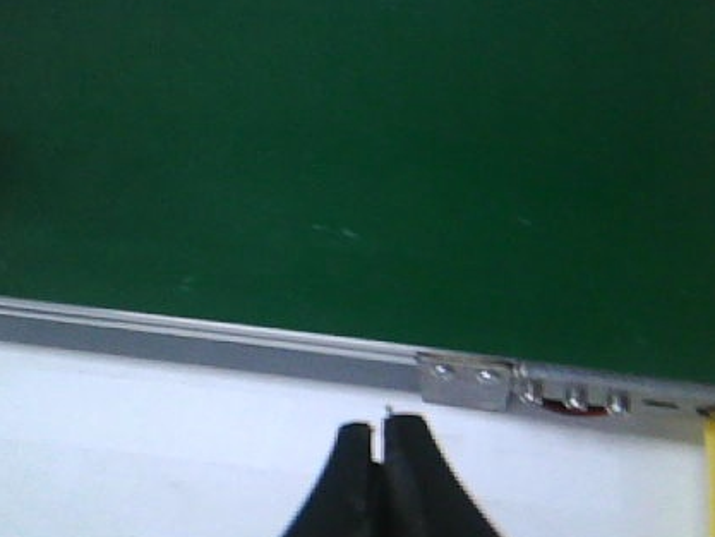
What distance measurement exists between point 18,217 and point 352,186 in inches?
4.86

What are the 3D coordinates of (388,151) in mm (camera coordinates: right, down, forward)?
(11, -43, 310)

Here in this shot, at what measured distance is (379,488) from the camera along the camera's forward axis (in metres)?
0.094

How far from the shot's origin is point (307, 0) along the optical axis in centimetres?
33.6

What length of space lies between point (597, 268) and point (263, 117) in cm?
13.5

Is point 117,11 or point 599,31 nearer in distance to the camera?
point 599,31

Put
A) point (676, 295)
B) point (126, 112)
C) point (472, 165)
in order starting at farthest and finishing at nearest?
1. point (126, 112)
2. point (472, 165)
3. point (676, 295)

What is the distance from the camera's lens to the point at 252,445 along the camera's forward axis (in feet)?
1.144

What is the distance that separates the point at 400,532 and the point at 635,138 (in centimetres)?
24.8

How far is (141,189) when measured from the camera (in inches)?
12.34

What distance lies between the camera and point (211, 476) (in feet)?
1.135

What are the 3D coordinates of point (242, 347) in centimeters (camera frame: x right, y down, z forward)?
(-4.9, 3.4, 36.4)

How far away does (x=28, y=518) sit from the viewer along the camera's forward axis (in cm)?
34.7

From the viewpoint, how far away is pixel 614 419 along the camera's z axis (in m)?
0.340

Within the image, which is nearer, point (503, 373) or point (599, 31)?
point (503, 373)

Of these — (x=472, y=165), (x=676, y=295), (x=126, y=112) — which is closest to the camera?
(x=676, y=295)

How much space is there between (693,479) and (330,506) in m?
0.279

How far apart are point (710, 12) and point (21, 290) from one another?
27.4 centimetres

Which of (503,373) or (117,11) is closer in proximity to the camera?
(503,373)

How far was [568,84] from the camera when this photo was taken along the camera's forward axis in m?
0.314

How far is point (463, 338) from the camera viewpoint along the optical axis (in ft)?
0.929

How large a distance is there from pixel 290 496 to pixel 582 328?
0.451ft

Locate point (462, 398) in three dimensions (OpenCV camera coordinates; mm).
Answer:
(41, 51, 329)
